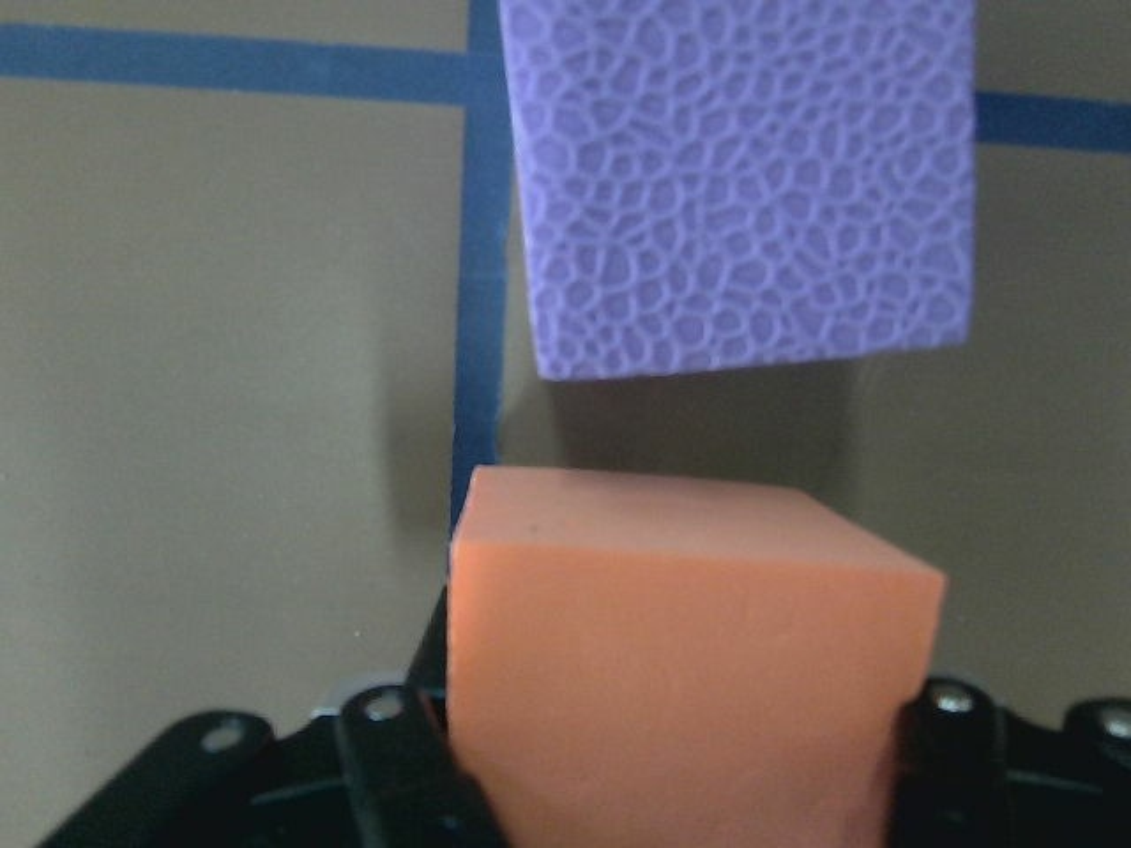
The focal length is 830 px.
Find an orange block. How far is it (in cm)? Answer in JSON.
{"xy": [690, 656], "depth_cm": 11.1}
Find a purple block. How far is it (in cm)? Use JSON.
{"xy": [743, 177], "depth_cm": 10.5}
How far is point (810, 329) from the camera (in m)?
0.110
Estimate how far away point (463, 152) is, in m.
0.165
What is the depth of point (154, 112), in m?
0.162
